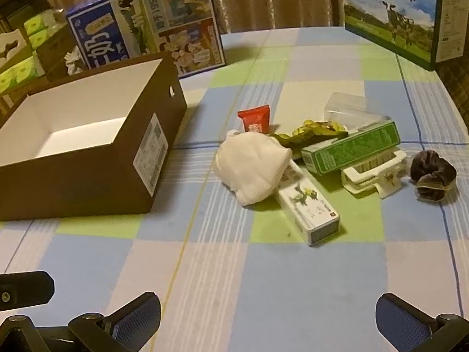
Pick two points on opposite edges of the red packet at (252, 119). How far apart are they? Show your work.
Actual span ~ 4.2 cm
Opposite edges: (240, 119), (269, 119)
Span in the image = 269 - 240 = 29 px
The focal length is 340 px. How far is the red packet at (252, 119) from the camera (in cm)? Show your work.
Distance from the camera = focal length * actual span / span in the image = 340 * 4.2 / 29 = 49.2 cm
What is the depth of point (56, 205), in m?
0.414
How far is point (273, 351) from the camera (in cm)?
28.3
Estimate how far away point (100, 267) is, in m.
0.369
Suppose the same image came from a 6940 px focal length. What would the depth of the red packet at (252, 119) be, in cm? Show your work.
Distance from the camera = focal length * actual span / span in the image = 6940 * 4.2 / 29 = 1005.1 cm
